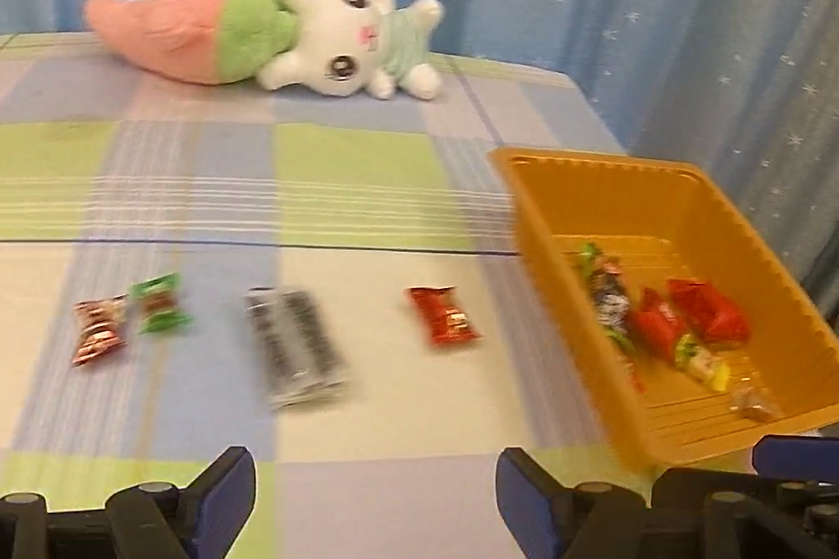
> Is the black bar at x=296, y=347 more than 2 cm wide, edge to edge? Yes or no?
Yes
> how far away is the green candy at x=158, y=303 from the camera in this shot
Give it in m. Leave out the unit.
0.363
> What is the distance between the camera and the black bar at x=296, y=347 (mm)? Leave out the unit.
344
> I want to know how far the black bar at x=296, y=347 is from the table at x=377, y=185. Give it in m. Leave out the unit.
0.209
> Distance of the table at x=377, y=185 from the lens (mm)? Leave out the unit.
505
